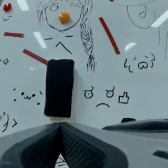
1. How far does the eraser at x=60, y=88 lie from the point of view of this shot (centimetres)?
19.2 cm
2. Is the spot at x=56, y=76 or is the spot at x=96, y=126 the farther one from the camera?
The spot at x=96, y=126
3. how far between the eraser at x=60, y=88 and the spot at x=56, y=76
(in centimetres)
2.4 cm
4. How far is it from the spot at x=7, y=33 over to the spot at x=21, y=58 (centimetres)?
9.1 cm
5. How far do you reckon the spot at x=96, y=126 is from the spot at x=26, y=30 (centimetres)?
28.4 cm
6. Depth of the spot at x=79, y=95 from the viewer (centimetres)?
22.4 cm
